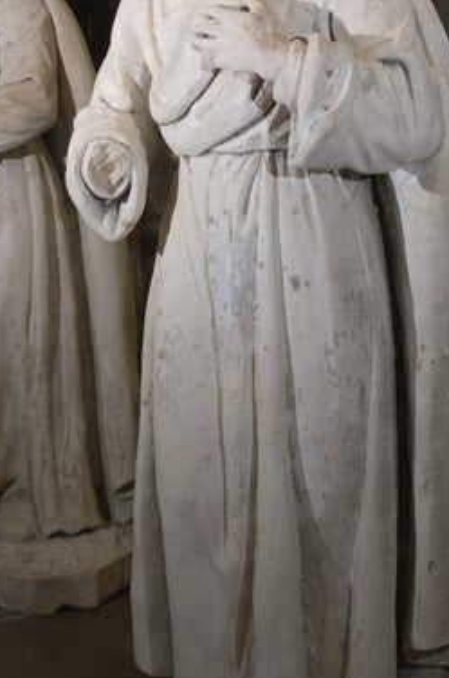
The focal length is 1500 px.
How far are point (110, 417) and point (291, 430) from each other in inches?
68.5

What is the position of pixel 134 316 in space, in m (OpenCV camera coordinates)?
(-0.28, -0.07, 4.73)

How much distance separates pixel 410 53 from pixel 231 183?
442 mm

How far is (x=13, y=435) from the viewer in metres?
4.62

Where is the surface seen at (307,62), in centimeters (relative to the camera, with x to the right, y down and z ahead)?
(15, -50, 268)

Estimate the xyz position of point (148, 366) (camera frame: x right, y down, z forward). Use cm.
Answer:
(-16, 6, 317)

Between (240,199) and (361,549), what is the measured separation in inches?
29.0

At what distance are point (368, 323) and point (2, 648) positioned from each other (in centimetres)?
180

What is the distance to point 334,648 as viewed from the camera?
3.09 meters

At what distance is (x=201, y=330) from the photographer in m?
3.04

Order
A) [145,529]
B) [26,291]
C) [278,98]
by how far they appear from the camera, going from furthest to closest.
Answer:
1. [26,291]
2. [145,529]
3. [278,98]

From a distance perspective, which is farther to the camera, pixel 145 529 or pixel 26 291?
pixel 26 291

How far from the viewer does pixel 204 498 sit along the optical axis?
10.1ft

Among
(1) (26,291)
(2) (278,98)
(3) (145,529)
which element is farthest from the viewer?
(1) (26,291)

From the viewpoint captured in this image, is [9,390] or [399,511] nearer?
[399,511]

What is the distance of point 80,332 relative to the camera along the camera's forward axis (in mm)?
4661

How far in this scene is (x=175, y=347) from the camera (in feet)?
10.1

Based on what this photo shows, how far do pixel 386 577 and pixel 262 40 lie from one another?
110 centimetres

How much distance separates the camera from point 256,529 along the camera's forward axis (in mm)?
3061

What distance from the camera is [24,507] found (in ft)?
15.3

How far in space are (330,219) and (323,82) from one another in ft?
1.16

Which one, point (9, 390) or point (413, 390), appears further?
point (9, 390)

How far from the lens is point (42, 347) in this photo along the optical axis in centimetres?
455
